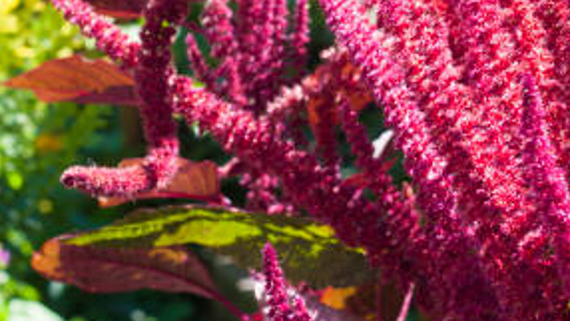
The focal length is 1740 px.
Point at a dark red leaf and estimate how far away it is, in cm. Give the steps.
Position in the image: (76, 82)
Edge pixels: (6, 80), (134, 86)
Size in pixels = sqrt((134 - 6)^2 + (86 - 80)^2) = 128 px
True size ≈ 5.0 cm
Depth = focal length * true size / size in pixels = 1740 * 5.0 / 128 = 68.0 cm
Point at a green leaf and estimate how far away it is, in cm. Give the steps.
Position in the image: (242, 242)
Edge pixels: (74, 238), (365, 262)
Size in pixels = sqrt((365 - 74)^2 + (262 - 238)^2) = 292 px
True size ≈ 9.8 cm
Depth = focal length * true size / size in pixels = 1740 * 9.8 / 292 = 58.4 cm
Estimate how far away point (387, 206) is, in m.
0.543
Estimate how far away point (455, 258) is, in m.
0.519
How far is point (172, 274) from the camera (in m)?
0.641
